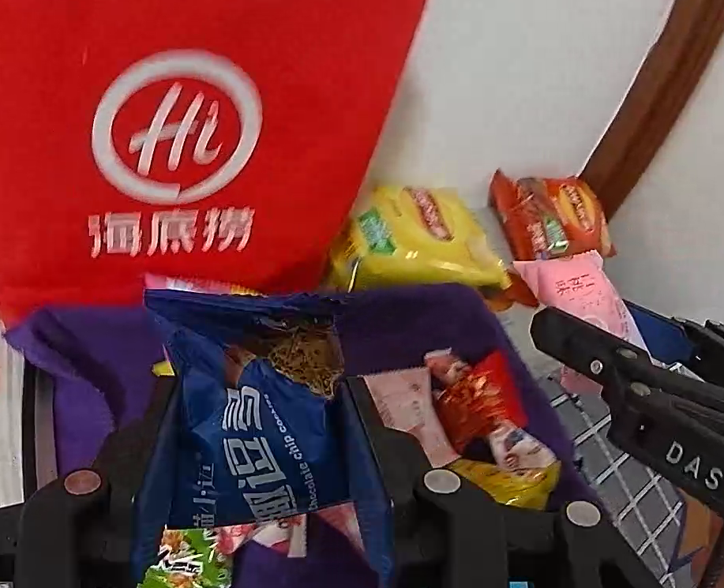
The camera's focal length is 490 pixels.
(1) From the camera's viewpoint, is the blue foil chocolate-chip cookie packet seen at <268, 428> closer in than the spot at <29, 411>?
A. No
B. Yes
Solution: B.
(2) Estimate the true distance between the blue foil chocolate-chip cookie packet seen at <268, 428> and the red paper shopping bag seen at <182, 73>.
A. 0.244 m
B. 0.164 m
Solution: B.
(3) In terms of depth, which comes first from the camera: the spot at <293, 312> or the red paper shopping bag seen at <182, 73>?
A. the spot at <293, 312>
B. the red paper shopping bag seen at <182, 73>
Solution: A.
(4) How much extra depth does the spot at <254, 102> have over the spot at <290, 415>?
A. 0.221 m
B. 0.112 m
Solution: B.
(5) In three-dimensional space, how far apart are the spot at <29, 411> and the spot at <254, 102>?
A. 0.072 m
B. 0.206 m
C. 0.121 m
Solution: B.
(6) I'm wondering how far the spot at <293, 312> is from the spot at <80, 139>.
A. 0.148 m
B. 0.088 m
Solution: A.
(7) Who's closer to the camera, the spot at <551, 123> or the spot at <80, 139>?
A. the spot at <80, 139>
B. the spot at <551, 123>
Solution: A.
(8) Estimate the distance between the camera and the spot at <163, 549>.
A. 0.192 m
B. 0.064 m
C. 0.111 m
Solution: A.
